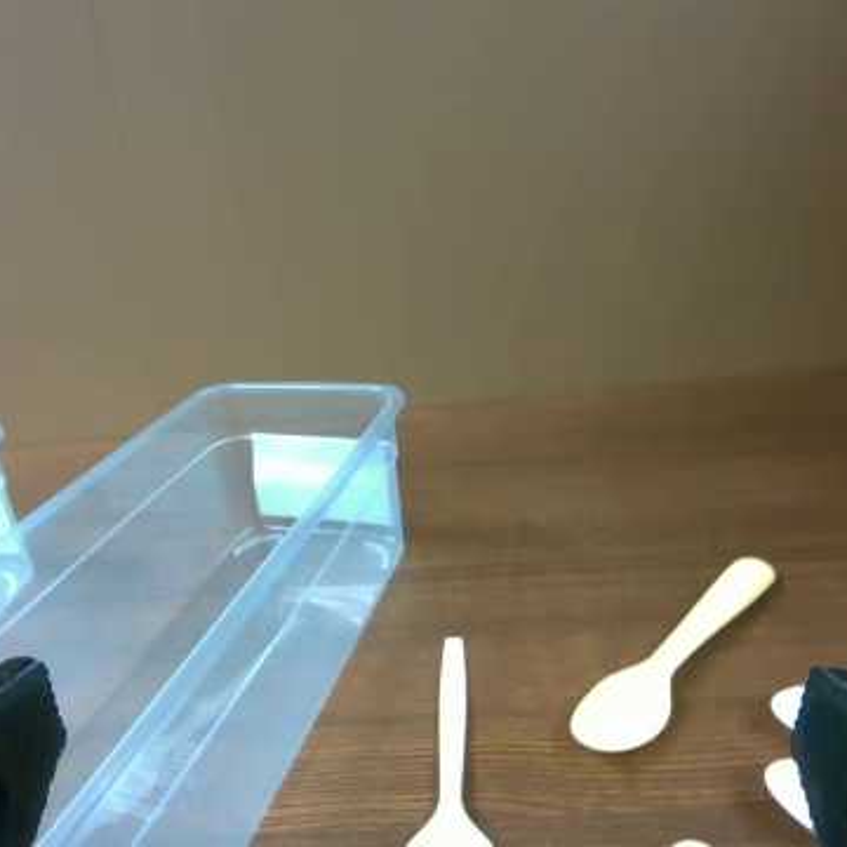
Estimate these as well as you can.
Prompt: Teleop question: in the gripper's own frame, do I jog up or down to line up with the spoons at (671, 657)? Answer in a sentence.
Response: Go down.

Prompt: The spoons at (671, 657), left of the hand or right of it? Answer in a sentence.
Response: The spoons at (671, 657) lies to the gripper's right.

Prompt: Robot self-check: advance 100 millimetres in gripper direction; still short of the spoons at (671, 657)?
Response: Yes.

